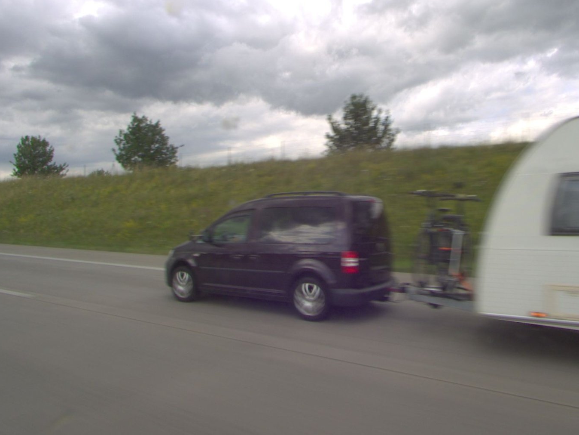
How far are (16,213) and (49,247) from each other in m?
21.1

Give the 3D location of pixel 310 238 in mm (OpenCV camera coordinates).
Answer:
(327, 308, 6423)

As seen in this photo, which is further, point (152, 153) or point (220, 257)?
point (152, 153)

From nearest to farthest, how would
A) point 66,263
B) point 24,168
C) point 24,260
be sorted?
point 66,263 → point 24,260 → point 24,168

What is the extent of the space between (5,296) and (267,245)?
5.36m

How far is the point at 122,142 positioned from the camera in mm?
46530

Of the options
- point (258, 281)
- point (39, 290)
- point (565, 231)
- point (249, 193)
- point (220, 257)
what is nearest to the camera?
point (565, 231)

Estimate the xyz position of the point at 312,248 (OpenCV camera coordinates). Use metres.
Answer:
(0.34, 0.42, 6.07)

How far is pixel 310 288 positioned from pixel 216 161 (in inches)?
1124

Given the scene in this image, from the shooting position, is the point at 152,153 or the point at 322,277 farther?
the point at 152,153

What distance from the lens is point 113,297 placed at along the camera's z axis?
816 centimetres

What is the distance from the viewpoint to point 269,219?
21.8ft

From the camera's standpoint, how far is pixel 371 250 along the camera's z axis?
542 cm

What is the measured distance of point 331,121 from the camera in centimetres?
3204

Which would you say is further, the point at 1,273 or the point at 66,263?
the point at 66,263

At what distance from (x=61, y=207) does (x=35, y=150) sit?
3151 centimetres

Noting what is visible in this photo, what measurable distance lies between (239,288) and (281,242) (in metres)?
1.05

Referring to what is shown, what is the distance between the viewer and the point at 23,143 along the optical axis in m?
61.7

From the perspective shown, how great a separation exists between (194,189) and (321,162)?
351 inches

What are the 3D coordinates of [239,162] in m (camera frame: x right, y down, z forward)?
(-3.70, -3.97, 32.06)

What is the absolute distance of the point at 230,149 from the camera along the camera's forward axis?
107 ft

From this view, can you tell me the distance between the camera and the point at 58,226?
29737 millimetres

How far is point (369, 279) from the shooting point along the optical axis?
18.7ft
